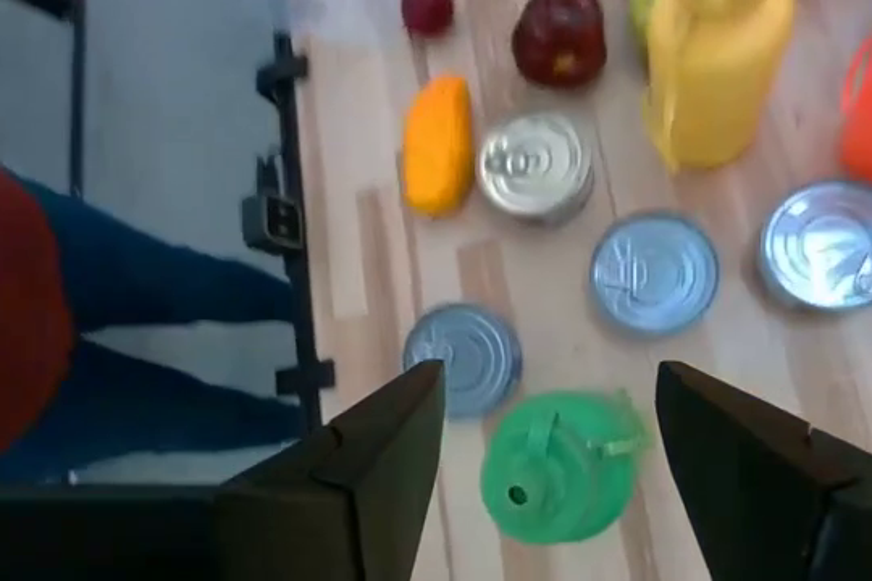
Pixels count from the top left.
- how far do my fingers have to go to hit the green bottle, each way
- Right by 0.009 metres / down by 0.077 metres / forward by 0.072 metres.
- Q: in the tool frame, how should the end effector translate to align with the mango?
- Left by 0.060 metres / up by 0.018 metres.
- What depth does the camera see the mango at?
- 0.411 metres.
